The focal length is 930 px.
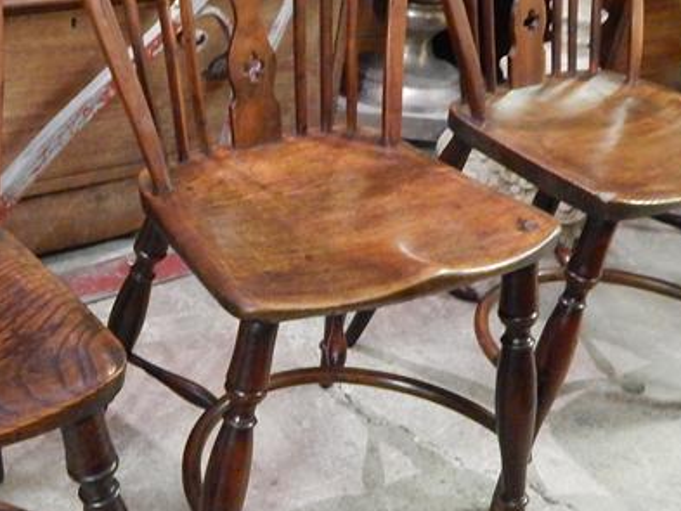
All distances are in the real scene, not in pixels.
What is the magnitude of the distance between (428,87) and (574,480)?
98cm

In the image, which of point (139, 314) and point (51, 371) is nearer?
point (51, 371)

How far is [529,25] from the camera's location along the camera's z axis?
5.34ft

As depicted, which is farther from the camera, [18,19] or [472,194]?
[18,19]

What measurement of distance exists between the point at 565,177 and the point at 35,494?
36.9 inches

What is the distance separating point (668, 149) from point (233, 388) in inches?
32.6

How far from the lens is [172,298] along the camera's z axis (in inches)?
77.8

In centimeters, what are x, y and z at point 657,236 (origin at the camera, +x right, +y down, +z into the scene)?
(80, -5, 258)

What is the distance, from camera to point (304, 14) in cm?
132

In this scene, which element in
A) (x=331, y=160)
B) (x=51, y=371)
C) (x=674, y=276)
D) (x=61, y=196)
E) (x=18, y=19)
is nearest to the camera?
(x=51, y=371)

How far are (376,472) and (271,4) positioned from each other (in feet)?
3.19

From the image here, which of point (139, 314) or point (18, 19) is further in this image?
point (18, 19)

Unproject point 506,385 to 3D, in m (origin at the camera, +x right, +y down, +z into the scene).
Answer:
(0.22, 0.18, 1.33)

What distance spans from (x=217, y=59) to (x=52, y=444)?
2.56ft

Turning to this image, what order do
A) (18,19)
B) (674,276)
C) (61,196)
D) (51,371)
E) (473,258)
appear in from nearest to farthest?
(51,371)
(473,258)
(18,19)
(61,196)
(674,276)

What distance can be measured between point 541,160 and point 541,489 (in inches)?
23.0

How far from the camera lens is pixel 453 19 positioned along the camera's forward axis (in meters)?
1.39

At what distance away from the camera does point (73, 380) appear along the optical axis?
852 mm

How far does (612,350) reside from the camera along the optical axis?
2.06m

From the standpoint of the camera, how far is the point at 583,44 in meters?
2.41

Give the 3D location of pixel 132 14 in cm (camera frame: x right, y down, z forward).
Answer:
(-25, -29, 111)

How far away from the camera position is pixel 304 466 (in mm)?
1598

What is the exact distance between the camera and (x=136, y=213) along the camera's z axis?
2.03 meters
